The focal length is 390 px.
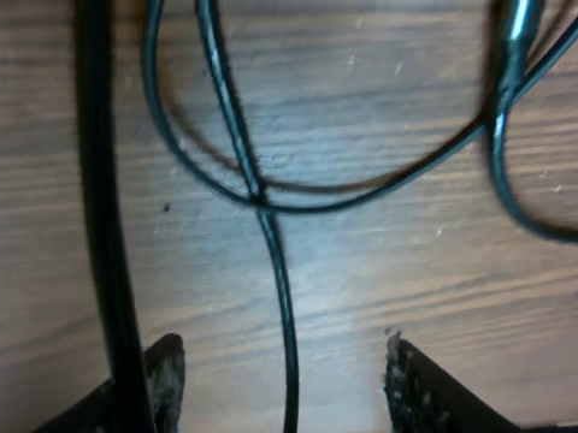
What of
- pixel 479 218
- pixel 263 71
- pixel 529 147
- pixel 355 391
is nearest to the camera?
pixel 263 71

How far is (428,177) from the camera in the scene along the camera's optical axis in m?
0.130

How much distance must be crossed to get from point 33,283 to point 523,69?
0.184 m

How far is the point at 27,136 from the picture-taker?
0.111 meters

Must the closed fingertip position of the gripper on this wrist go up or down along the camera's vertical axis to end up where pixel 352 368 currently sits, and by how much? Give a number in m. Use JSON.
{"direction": "down", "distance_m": 0.052}

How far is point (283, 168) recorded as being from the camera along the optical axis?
0.124m

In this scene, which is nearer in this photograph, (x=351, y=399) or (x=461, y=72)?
(x=461, y=72)

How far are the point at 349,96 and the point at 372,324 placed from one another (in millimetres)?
120

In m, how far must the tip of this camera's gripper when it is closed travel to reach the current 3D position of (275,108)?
0.066

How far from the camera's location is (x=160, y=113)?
0.352 feet

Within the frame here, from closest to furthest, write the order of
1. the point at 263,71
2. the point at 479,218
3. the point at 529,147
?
the point at 263,71 < the point at 529,147 < the point at 479,218

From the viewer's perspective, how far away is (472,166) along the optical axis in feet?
0.420

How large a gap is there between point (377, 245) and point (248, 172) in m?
0.060

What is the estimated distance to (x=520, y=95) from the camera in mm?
111

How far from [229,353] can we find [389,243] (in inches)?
4.06

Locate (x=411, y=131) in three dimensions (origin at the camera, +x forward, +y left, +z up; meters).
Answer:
(0.118, -0.037, 0.026)

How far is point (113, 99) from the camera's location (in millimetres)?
105

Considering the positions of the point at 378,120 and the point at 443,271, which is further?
the point at 443,271

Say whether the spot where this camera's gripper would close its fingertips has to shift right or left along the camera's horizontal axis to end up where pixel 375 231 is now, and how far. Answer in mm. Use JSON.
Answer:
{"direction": "right", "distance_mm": 33}

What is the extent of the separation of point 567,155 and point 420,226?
0.171 feet

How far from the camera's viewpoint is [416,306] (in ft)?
0.594

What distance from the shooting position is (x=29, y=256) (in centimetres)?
14.4

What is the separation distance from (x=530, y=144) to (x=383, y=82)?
0.055 meters

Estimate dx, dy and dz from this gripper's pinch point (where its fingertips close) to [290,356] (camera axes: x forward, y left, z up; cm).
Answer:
(10.4, -0.2, -3.7)

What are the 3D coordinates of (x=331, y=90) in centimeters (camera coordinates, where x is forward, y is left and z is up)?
(10.7, -1.2, 3.5)

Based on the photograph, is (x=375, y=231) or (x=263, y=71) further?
(x=375, y=231)

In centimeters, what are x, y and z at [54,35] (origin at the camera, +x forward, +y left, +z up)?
(9.4, 5.6, 4.4)
